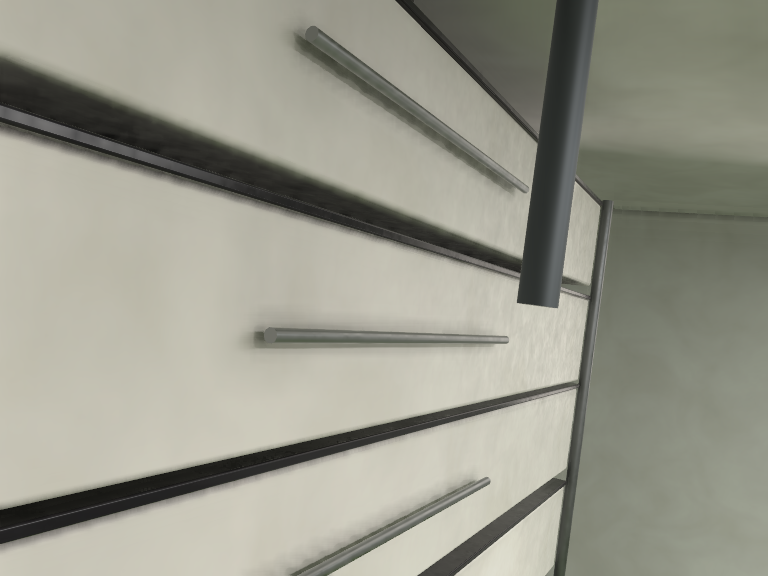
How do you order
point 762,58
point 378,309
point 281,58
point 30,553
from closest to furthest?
point 30,553, point 281,58, point 378,309, point 762,58

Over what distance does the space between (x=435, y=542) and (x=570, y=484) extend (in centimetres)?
155.6

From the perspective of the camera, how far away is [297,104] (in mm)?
1009

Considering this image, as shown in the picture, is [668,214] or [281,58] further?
[668,214]

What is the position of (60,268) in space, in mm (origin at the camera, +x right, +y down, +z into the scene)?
(-336, -20, 691)

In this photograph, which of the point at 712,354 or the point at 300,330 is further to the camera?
the point at 712,354

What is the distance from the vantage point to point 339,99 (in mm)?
1106

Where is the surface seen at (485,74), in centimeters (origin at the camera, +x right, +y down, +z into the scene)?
(37.5, -78.8, 245.7)

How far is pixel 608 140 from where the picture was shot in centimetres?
310.8

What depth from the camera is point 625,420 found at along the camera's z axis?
4.737m

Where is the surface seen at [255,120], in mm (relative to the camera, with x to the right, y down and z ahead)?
(-180, -234, 930)

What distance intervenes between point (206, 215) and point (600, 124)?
7.887 feet

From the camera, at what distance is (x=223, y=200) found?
892 mm

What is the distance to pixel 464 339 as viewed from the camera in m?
1.604

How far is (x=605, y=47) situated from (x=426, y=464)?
1.397 metres

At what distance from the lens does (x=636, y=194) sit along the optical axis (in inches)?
167.42

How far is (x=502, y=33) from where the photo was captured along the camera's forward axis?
2.076 meters

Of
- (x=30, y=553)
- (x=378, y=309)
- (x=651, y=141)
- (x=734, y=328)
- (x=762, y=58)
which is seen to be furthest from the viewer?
(x=734, y=328)

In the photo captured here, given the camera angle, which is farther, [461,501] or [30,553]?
[461,501]

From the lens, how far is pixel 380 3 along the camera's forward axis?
3.888ft

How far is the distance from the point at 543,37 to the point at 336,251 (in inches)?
51.03

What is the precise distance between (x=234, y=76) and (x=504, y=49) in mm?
1532

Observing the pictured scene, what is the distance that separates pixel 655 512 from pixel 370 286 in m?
4.141
